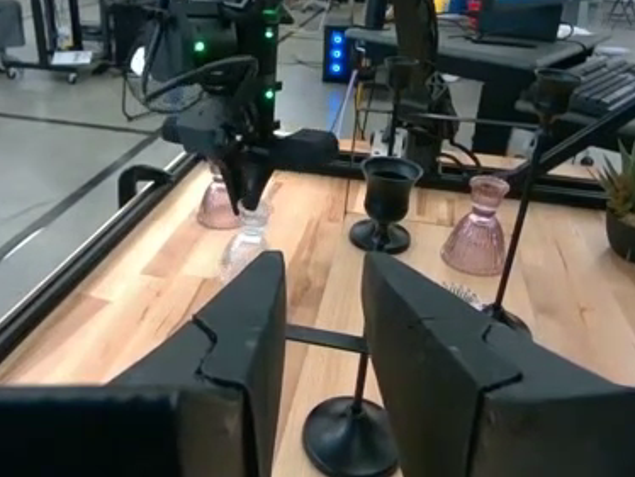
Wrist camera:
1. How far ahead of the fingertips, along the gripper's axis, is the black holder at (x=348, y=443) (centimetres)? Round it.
18 cm
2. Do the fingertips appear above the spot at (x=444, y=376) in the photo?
yes
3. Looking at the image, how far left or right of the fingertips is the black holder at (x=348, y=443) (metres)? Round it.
0.04 m to the right
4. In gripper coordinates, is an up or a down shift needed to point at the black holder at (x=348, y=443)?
down
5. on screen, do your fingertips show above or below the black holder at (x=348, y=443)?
above
